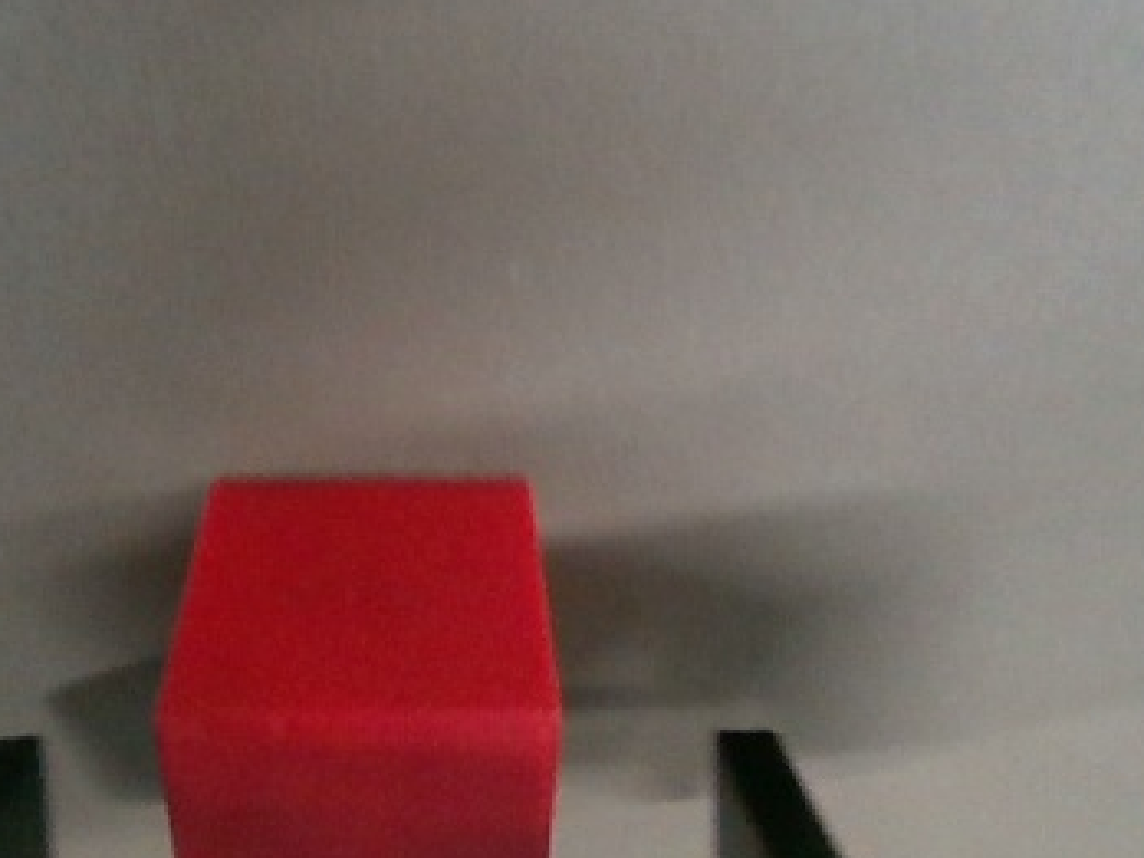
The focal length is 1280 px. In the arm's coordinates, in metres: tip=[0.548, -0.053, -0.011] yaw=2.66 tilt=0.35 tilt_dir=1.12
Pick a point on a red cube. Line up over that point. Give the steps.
Red cube: at (359, 708)
Where the gripper would land: (381, 767)
Error right in the image ≈ 0.001 m
Error up in the image ≈ 0.044 m
Image right, in the arm's axes = (cos(yaw), sin(yaw)) = (cos(2.66), sin(2.66)) = (-0.886, 0.463)
Image up, in the arm's axes = (-sin(yaw), cos(yaw)) = (-0.463, -0.886)
Move = error right * image right + error up * image up = 0.001 * (-0.886, 0.463) + 0.044 * (-0.463, -0.886) = (-0.021, -0.039) m
Goal = tip + move = (0.548, -0.053) + (-0.021, -0.039) = (0.527, -0.092) m
Distance to move = sqrt((-0.021)^2 + (-0.039)^2) = 0.044 m
Already lined up (within 0.02 m)? 0.044 >= 0.02, so no
